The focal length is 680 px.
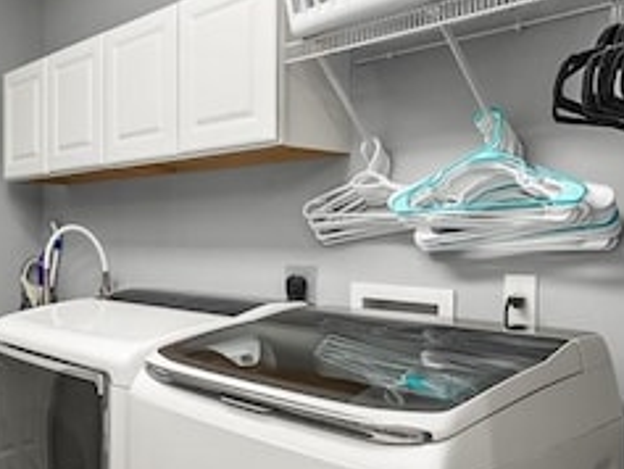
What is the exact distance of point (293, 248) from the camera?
2.19 meters

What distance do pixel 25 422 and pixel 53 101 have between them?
1332 millimetres

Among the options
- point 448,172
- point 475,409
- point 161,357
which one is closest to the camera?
point 475,409

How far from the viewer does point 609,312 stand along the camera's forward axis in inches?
66.5

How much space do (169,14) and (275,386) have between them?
1.33m

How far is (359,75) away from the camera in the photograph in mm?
2089

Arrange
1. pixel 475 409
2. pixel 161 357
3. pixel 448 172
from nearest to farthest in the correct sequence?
pixel 475 409 < pixel 161 357 < pixel 448 172

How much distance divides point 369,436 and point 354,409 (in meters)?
0.05

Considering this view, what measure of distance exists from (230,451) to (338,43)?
3.51 feet

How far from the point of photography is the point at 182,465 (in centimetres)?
134

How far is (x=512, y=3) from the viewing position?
1.53m

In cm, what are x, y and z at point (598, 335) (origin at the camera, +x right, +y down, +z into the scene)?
(54, 20, 159)

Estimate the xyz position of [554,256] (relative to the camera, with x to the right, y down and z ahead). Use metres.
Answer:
(0.51, 0.05, 1.76)

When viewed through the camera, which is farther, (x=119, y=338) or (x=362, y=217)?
(x=362, y=217)

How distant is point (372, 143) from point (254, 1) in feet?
1.69

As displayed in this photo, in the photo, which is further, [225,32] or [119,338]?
[225,32]

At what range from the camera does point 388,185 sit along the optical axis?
1.94 meters

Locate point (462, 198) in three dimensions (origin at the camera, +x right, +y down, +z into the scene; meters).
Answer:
(0.31, -0.08, 1.73)

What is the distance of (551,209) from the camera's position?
1639 mm

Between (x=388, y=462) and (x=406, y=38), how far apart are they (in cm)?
121

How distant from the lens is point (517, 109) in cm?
181

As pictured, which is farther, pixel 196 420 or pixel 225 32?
pixel 225 32

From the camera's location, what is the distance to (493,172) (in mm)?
1743
